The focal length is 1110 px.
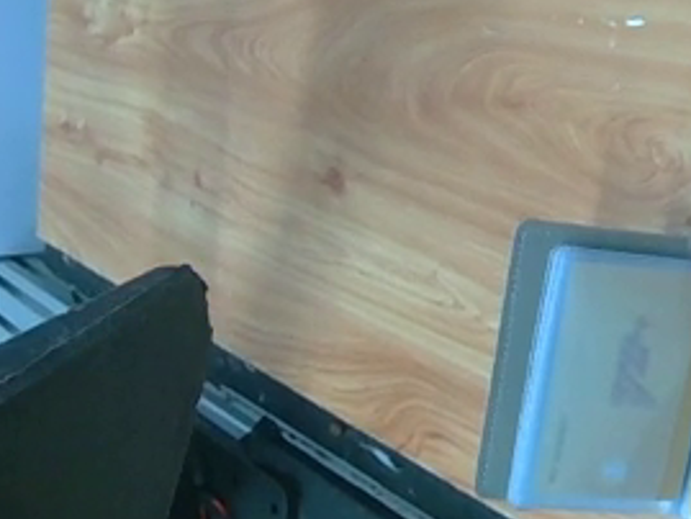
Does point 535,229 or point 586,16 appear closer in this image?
point 535,229

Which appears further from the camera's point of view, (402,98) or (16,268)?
(16,268)

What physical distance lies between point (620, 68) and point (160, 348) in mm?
294

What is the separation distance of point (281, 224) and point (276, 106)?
0.061 metres

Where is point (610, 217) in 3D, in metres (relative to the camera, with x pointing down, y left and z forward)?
(-0.016, -0.100, 0.406)

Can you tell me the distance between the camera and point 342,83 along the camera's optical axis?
535mm

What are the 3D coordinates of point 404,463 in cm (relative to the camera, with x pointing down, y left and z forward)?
(9.5, -3.0, 53.0)

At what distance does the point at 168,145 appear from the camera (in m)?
0.678

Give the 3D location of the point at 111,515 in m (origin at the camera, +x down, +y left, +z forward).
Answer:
(0.027, 0.024, 0.129)

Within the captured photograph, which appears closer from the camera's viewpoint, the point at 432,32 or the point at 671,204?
the point at 671,204

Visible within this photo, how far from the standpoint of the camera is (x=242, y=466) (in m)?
0.624

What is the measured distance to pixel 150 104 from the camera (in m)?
0.693

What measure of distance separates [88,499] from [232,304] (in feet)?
1.676

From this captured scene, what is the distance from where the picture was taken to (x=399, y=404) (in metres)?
0.522

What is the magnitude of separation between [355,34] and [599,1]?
0.152 metres

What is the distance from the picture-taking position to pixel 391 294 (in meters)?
0.519

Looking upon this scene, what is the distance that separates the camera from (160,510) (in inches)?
5.69

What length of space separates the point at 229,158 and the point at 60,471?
0.513 metres

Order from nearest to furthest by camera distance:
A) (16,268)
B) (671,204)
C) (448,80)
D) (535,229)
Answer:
(535,229), (671,204), (448,80), (16,268)

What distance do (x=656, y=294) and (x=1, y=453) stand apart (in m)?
0.281

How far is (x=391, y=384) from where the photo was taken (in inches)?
20.67

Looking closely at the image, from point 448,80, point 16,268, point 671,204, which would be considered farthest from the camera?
point 16,268

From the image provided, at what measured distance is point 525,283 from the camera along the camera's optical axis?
0.363 m
